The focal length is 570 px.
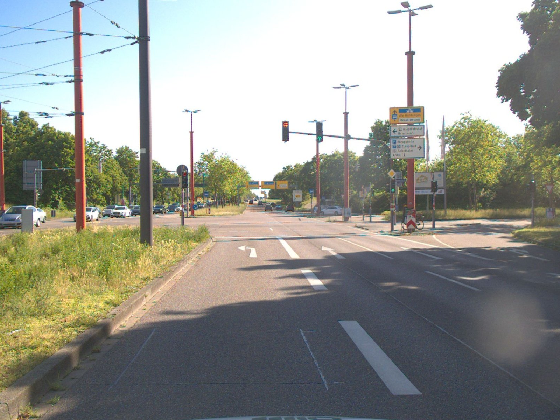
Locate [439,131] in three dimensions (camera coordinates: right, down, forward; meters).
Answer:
(17.73, -8.33, 63.09)

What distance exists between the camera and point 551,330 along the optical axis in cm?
727

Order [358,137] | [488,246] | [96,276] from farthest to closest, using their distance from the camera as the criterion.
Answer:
1. [358,137]
2. [488,246]
3. [96,276]

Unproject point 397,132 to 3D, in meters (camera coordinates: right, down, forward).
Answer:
(6.90, -4.33, 33.41)

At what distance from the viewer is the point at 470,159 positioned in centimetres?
6082

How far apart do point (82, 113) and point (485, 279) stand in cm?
1879

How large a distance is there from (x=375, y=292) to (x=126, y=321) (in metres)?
4.84

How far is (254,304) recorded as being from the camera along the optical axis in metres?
8.85

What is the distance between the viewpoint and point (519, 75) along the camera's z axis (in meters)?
23.8

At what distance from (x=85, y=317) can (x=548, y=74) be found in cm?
2077

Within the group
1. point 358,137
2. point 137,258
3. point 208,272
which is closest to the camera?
point 137,258

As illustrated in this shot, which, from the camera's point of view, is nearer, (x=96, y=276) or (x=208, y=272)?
(x=96, y=276)

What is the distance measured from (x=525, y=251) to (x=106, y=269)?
50.2 ft

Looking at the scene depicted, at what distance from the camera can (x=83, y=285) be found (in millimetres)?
9449

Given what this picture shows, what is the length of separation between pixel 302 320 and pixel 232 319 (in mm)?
948

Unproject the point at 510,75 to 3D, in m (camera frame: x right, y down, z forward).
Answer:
(9.76, -5.41, 24.11)

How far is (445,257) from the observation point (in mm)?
17372

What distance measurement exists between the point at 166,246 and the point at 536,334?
9.96 metres

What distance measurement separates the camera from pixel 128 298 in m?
8.32

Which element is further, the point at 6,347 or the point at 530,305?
the point at 530,305

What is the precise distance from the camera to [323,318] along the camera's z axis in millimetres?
7820

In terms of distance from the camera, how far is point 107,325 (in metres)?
6.48

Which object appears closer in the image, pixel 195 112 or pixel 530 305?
pixel 530 305
